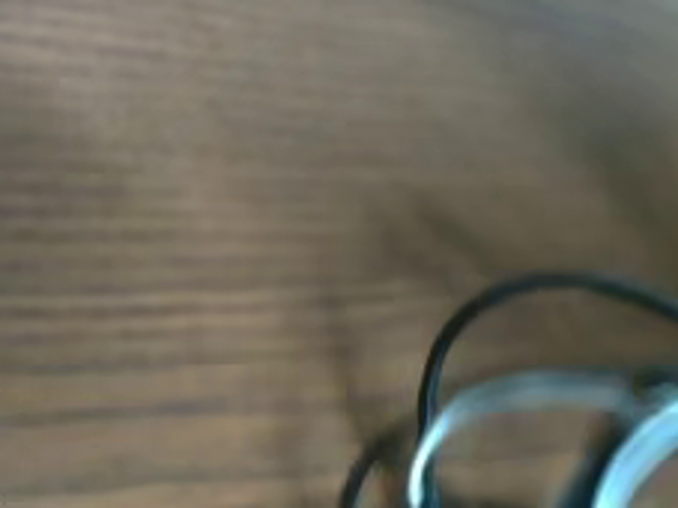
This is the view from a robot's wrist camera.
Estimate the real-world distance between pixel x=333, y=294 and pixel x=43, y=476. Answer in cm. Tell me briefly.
Going straight from pixel x=333, y=294 to pixel x=43, y=476 covers 9.9 cm.
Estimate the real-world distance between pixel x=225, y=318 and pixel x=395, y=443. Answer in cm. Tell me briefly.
Going straight from pixel x=225, y=318 to pixel x=395, y=443 covers 6.4 cm.
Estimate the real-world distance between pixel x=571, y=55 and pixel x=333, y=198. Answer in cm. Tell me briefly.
Going straight from pixel x=571, y=55 to pixel x=333, y=198 covers 15.7 cm.
